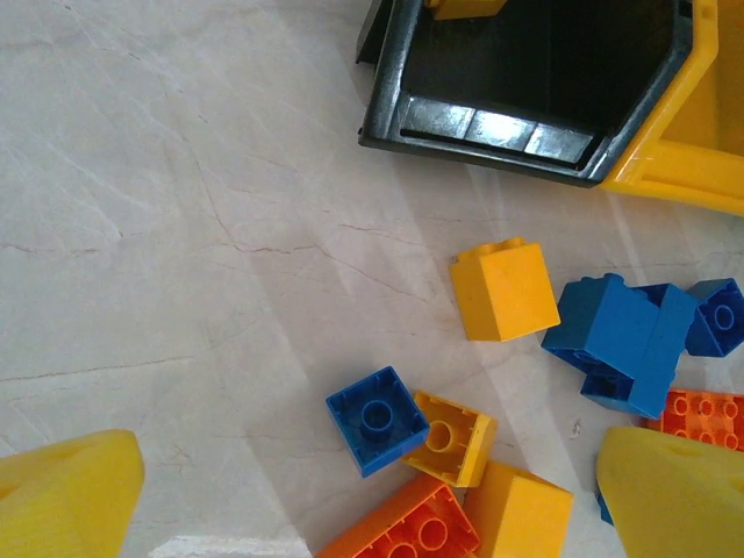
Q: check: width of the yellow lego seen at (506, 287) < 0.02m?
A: Nope.
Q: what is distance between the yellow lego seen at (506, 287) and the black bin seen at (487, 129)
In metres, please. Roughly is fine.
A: 0.07m.
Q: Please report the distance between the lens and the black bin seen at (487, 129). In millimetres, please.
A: 198mm.
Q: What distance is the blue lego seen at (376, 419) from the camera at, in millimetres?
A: 191mm.
